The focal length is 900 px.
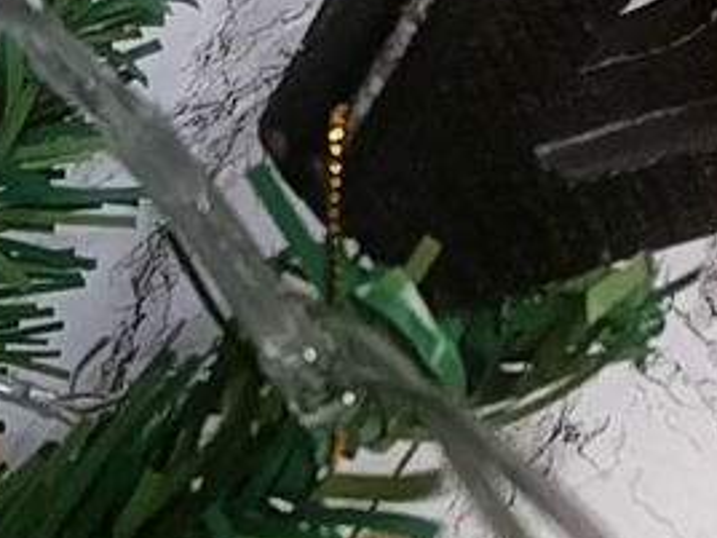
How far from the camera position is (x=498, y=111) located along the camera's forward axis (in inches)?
2.55

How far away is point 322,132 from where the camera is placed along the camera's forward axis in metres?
0.076

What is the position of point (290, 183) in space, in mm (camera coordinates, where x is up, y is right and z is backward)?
(7, -6, -78)

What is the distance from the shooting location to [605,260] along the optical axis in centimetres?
7.3

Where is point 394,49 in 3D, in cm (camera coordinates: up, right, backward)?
(1.7, 0.3, -6.8)

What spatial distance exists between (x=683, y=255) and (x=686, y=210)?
0.205m

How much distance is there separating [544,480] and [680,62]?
143mm

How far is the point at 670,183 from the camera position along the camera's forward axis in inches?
2.78

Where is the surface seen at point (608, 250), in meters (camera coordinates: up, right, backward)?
(0.002, 0.021, -0.073)

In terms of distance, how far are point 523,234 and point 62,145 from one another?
6.9cm

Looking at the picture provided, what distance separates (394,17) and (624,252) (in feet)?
0.088

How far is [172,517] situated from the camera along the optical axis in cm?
7.8

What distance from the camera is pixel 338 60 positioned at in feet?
0.254

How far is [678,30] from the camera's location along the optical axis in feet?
0.321

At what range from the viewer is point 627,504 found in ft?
0.687

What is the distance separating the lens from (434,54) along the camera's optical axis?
6.3 centimetres

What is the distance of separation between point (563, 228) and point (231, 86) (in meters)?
0.276
